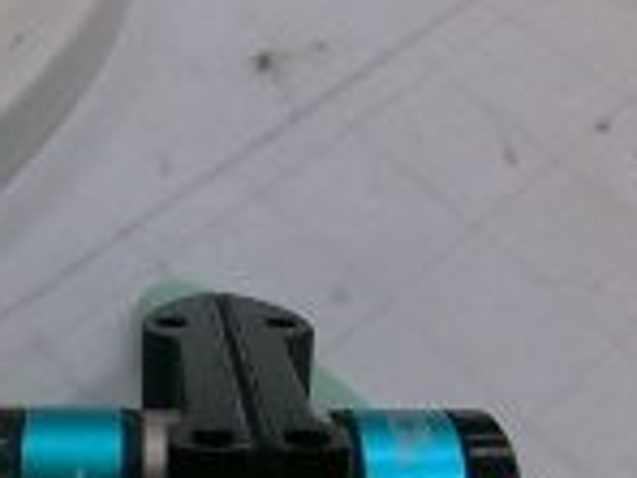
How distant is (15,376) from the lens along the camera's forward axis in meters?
0.11

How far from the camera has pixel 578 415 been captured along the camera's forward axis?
12.3cm

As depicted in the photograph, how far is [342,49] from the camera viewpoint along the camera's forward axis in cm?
15.6

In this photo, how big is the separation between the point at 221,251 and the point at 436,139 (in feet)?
0.13

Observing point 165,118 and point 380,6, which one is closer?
point 165,118

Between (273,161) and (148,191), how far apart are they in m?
0.02

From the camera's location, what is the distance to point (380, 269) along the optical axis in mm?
131

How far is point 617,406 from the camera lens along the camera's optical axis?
12.5 centimetres

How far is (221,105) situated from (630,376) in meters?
0.07

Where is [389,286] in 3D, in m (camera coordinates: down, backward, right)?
(0.007, -0.129, 0.009)

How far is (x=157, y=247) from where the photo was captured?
0.12m

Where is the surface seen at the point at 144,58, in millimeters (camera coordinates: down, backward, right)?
(-28, -146, -27)

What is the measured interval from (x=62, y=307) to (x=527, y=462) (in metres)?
0.06

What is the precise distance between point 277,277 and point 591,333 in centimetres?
4.2

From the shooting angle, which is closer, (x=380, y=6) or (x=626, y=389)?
(x=626, y=389)

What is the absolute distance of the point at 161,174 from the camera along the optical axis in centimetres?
13.3

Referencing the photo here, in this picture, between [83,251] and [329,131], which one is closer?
[83,251]

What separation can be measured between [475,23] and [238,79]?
4.3 cm

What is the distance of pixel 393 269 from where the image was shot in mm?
131

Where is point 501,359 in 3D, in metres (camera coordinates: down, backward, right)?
(0.016, -0.126, 0.023)

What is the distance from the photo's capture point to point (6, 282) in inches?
4.59
